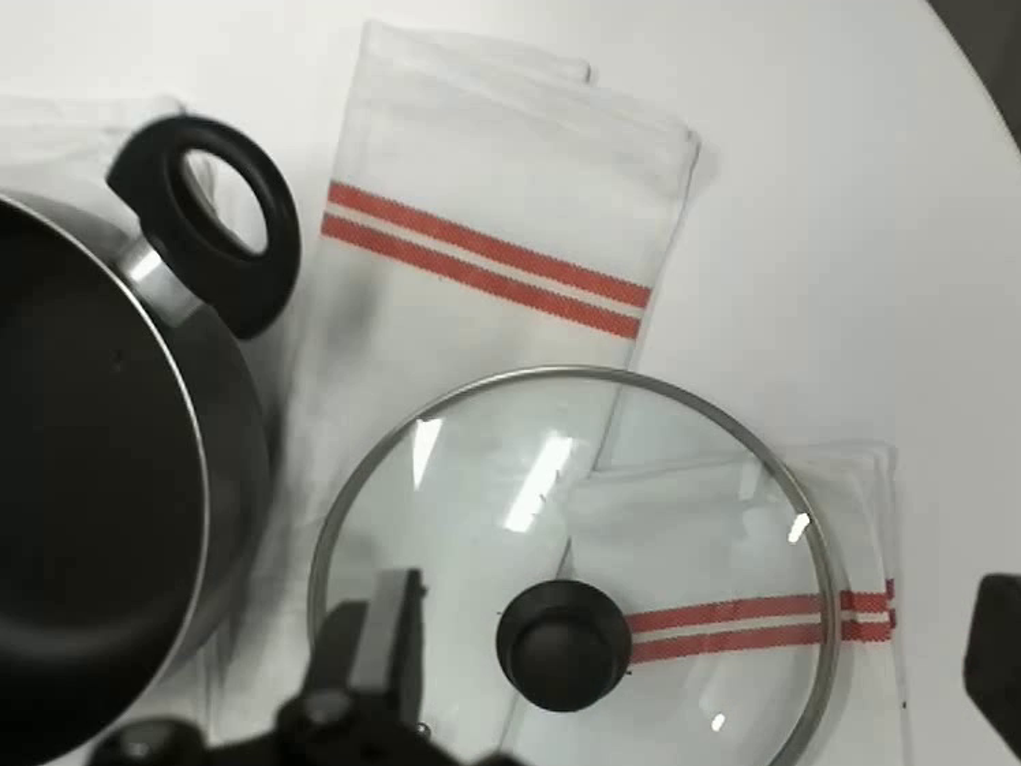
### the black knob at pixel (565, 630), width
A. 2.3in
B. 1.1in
A

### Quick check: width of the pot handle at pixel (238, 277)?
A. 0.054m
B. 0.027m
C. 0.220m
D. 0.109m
A

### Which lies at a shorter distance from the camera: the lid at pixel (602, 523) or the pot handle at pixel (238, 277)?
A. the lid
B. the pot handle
B

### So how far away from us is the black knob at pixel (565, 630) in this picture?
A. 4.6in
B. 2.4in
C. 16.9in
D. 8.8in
C

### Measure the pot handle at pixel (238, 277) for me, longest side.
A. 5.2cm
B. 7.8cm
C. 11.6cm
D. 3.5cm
B

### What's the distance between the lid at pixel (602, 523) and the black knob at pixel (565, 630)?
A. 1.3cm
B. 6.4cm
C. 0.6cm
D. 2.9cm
B

